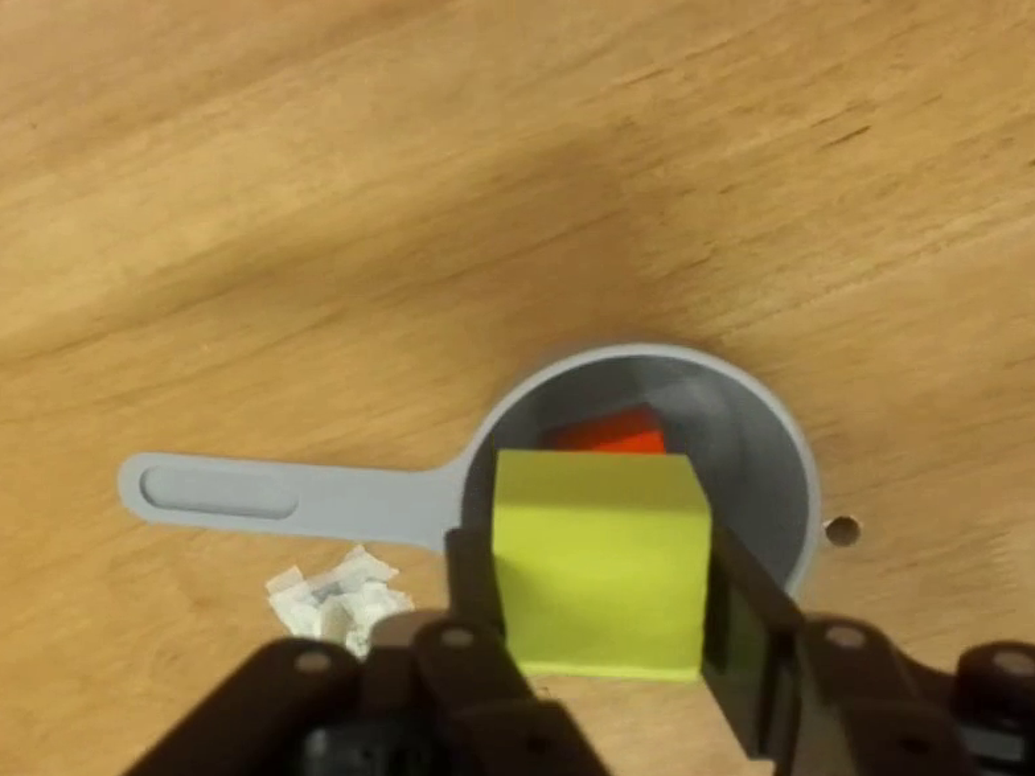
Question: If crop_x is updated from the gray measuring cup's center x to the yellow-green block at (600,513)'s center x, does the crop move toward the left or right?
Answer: Right

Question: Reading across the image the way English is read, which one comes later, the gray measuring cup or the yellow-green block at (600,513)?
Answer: The yellow-green block

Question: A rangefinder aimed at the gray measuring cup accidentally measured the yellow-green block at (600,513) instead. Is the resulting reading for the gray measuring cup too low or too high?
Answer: Too low

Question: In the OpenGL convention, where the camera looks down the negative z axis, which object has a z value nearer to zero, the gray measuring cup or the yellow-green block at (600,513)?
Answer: The yellow-green block

